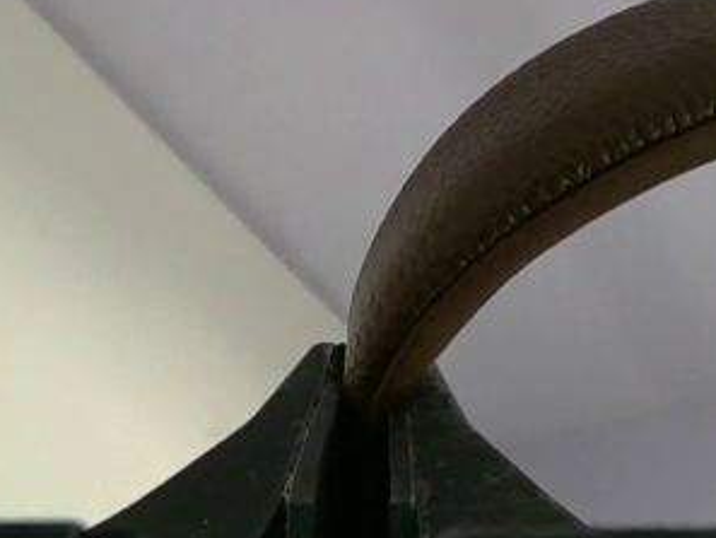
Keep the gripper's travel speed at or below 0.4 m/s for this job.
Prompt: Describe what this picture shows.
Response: A curved, brown, leather-like band with a stitched seam arcs from the dark gripper jaws at the bottom up to the top right. Behind it are two plain, pale surfaces that meet along a diagonal line, one cream and the other greyish lavender.

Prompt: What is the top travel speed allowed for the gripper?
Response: 0.4 m/s

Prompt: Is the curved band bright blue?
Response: No, it's brown.

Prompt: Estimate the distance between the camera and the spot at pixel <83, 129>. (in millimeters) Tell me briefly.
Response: About 604 mm from the camera.

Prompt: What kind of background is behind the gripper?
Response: It is plain, pale indoor surfaces, apparently walls or a ceiling, meeting along a diagonal edge.

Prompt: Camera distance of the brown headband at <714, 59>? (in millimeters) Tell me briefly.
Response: Looks like 99 mm.

